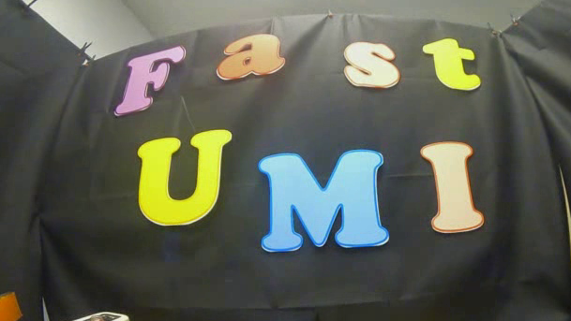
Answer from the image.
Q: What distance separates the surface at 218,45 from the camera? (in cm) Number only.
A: 119
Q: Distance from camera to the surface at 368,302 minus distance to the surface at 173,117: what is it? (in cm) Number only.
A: -33
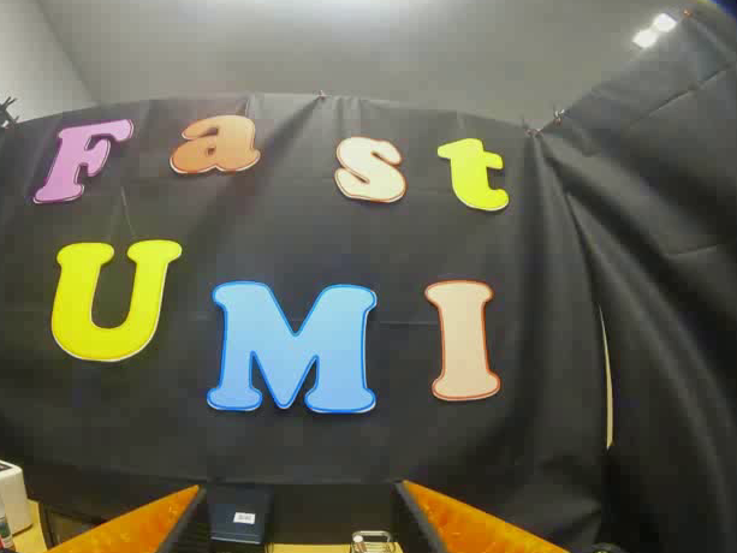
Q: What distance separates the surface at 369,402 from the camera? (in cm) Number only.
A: 79
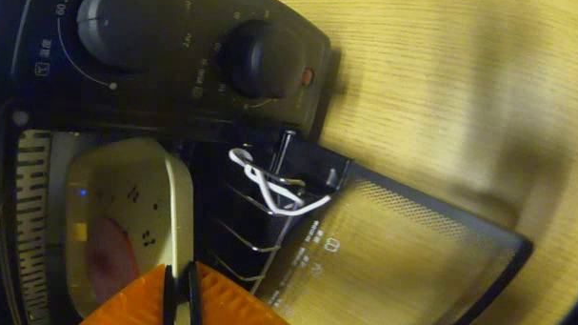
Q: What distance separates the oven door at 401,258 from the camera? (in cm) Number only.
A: 18
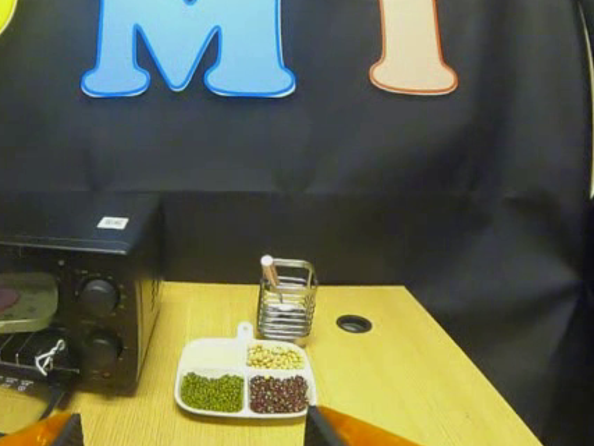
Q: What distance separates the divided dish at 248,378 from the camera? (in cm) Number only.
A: 50
